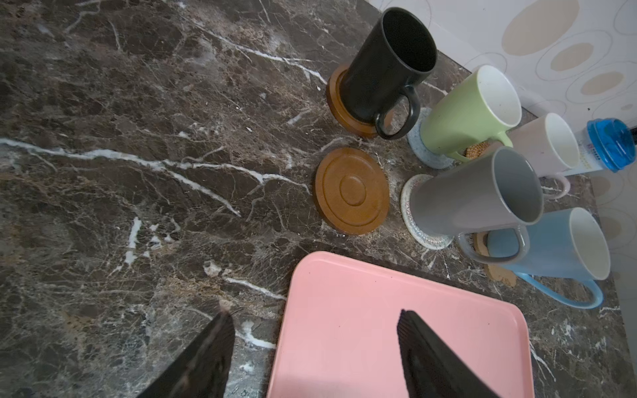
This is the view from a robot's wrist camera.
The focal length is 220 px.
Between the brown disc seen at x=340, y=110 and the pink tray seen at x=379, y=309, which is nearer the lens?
the pink tray

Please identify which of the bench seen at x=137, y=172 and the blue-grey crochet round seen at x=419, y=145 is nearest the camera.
the bench

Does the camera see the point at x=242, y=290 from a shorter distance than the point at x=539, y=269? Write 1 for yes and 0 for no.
1

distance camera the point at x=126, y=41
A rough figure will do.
0.24m

